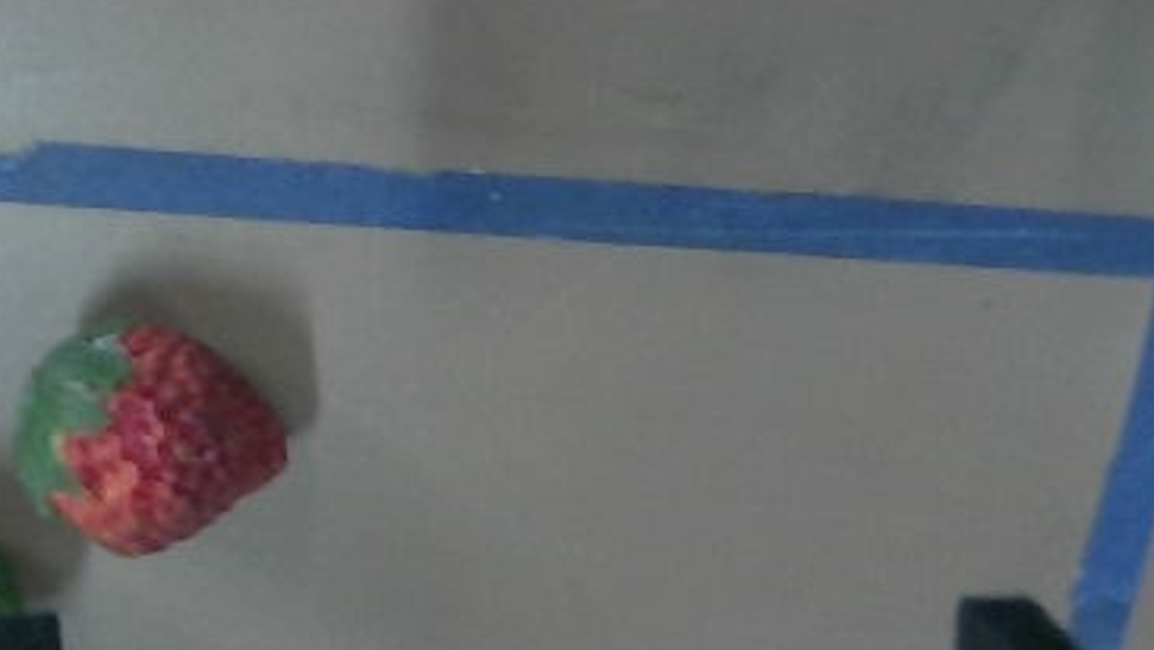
The real-world width of the strawberry at (x=149, y=437) is close to 3.2 cm.
